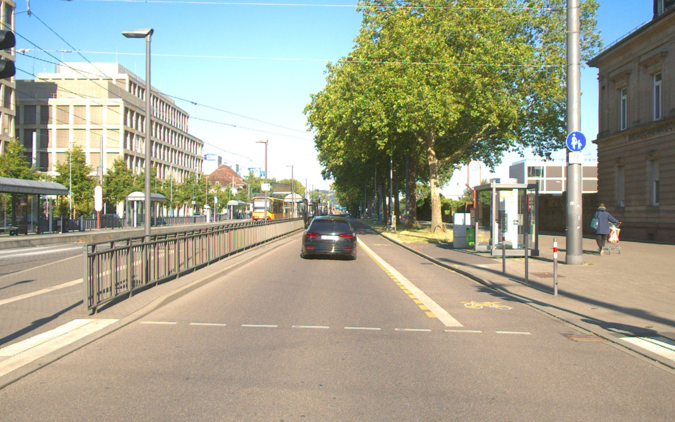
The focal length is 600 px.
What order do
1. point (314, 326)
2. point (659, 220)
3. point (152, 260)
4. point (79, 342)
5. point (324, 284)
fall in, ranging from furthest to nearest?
point (659, 220) > point (324, 284) > point (152, 260) > point (314, 326) > point (79, 342)

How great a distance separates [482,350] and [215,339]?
3125mm

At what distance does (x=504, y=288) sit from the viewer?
1286cm

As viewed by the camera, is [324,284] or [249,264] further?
[249,264]

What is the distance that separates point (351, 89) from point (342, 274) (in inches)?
856

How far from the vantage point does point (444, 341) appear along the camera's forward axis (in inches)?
288

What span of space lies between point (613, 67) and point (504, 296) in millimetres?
25611

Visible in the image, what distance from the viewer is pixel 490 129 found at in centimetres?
4165

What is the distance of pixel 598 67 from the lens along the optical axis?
34.3 m

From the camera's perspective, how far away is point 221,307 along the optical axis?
31.5 feet

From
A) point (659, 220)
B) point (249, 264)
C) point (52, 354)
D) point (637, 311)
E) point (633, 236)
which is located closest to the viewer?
point (52, 354)

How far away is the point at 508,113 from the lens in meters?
35.6

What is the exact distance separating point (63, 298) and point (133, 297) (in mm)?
1321

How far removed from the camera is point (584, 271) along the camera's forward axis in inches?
616

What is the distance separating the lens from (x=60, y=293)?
1090cm

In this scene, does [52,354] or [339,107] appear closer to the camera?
[52,354]

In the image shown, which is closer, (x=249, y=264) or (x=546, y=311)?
(x=546, y=311)

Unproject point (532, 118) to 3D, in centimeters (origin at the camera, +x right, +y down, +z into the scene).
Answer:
(1319, -601, 4070)

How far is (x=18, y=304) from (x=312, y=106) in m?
32.1

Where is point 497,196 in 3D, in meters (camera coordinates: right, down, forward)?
(6.18, -0.53, 23.18)

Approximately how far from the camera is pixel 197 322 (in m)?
8.25

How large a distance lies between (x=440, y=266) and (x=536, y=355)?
12.2 meters

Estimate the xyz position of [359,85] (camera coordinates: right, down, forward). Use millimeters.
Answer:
(1314, -7017, 35365)
